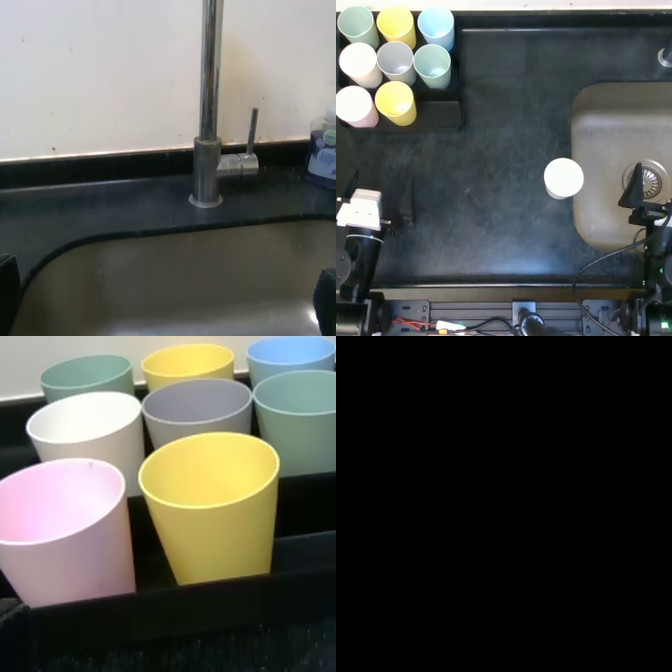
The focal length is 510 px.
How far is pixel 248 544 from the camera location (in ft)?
0.880

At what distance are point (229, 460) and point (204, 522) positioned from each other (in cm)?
6.4

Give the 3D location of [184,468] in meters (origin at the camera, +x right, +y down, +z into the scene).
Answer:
(0.011, -0.021, 0.306)

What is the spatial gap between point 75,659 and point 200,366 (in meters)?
0.278

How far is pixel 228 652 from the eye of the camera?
0.280 m

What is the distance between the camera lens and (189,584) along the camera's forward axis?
266 mm

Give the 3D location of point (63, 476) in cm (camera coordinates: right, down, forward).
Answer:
(-5.8, -1.6, 30.7)

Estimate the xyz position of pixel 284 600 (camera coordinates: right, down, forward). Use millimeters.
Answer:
(64, 53, 273)

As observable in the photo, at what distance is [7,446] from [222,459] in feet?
0.986

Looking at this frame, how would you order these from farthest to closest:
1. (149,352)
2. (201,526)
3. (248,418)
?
(149,352) > (248,418) > (201,526)

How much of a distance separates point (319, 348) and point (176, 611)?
0.281m

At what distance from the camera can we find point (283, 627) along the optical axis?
11.25 inches

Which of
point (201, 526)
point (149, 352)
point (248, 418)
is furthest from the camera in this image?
point (149, 352)

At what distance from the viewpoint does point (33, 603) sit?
0.281 meters

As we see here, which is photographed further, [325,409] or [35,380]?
[35,380]

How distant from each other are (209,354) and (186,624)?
0.268 m

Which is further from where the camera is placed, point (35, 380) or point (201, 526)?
point (35, 380)

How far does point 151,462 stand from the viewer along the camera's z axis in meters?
0.291

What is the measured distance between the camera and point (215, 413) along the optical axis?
0.378 meters

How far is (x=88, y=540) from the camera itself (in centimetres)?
25.3

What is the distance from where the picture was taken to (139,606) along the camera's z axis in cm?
27.4

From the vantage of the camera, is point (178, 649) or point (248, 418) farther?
point (248, 418)

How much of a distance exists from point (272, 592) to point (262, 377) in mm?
206
